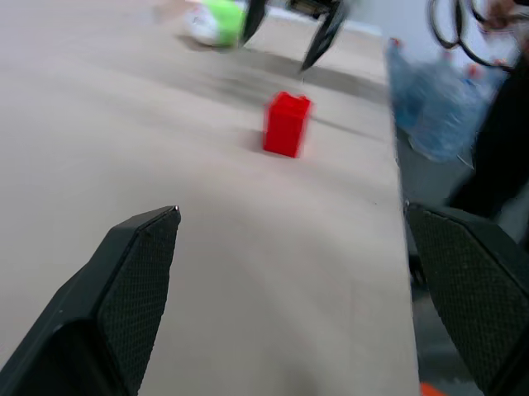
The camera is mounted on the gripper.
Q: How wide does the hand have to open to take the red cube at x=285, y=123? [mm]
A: Around 30 mm, I'd say.
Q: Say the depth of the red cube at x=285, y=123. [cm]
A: Roughly 24.6 cm.
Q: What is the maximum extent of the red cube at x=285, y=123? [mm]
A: close to 47 mm
